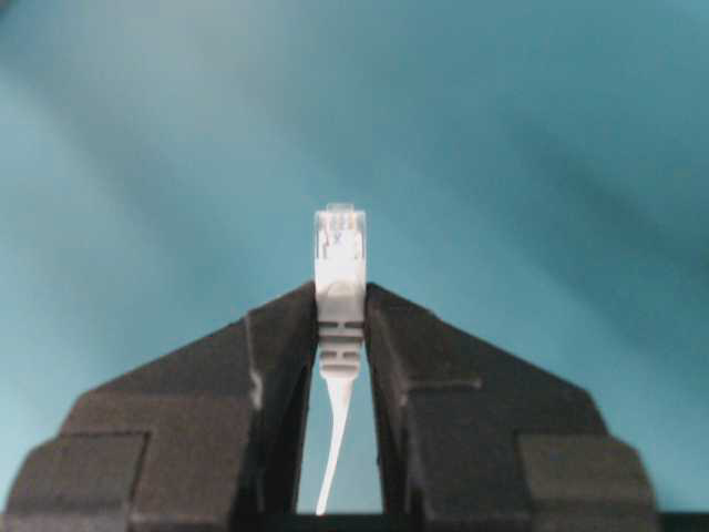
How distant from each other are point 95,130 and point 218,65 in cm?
5.6

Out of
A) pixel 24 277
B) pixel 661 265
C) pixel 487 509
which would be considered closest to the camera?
pixel 487 509

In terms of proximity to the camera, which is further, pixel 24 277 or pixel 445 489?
pixel 24 277

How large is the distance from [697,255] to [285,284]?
13.7cm

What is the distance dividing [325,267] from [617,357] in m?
0.123

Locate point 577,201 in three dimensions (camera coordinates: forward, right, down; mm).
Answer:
(240, 76, -25)

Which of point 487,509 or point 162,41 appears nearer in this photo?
point 487,509

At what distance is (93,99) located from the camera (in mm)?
290

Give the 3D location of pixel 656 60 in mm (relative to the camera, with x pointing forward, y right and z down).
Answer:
(244, 104, -73)

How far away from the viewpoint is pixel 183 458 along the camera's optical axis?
0.238 feet

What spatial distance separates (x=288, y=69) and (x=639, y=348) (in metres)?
0.160

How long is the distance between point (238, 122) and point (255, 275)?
0.060 metres

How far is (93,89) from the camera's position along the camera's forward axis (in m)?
0.291

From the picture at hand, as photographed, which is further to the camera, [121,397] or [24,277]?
[24,277]

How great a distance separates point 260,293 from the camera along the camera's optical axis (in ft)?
0.848

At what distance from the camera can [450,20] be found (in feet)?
0.864

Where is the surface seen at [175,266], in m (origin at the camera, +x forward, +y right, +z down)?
(0.268, -0.065, -0.004)

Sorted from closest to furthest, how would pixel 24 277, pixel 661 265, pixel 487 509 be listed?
pixel 487 509 < pixel 661 265 < pixel 24 277

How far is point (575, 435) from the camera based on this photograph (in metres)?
0.078

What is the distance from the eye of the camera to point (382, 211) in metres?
0.254

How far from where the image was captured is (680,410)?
221 mm

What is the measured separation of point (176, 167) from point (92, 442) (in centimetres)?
21.4

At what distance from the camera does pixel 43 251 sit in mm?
281
